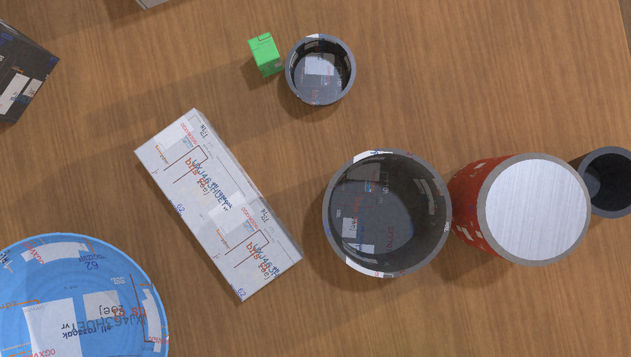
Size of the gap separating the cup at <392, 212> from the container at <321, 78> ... 4.0 centimeters
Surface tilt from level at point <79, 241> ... 61 degrees
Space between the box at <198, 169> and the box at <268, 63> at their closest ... 5.1 centimeters
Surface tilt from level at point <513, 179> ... 0 degrees
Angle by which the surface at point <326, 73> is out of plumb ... 90 degrees
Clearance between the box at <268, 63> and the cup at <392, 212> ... 8.2 centimeters
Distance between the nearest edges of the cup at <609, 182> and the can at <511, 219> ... 1.3 centimeters
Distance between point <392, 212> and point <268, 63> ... 14.1 centimeters
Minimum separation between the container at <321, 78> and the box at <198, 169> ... 6.0 centimeters
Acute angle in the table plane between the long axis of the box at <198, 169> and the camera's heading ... 37 degrees
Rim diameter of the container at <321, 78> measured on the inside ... 4.2 centimeters
